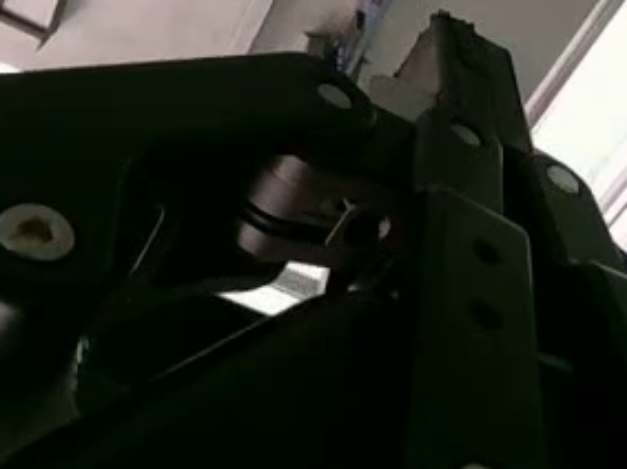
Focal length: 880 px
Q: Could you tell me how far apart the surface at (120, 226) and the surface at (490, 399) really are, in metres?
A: 0.038
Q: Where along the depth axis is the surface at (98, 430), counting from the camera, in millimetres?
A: 69
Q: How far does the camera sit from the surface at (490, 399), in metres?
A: 0.076
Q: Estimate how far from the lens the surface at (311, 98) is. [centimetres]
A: 11.1
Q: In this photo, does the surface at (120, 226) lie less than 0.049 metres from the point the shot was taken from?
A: No.
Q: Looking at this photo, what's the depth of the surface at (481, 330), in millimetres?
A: 84
